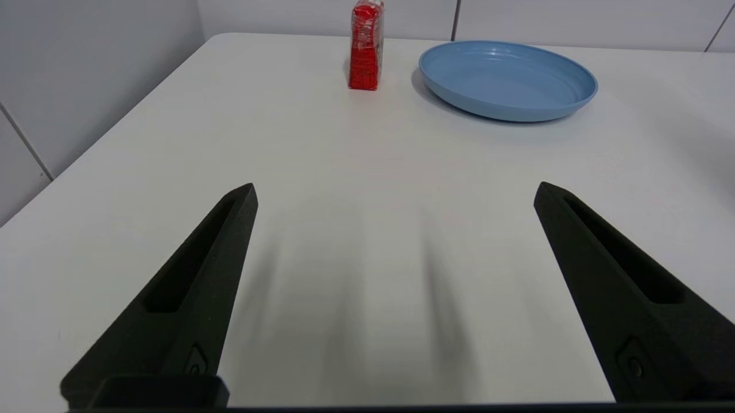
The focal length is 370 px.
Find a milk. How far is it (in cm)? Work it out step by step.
Position in the image: (366, 45)
Endpoints: (351, 44), (382, 45)
Size in the image = sqrt((382 - 351)^2 + (45 - 44)^2) = 31 px
True size ≈ 3.5 cm
Distance = focal length * true size / size in the image = 370 * 3.5 / 31 = 41.8 cm
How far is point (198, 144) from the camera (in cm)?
33.4
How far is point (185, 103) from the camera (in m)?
0.39
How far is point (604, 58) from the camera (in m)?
0.55
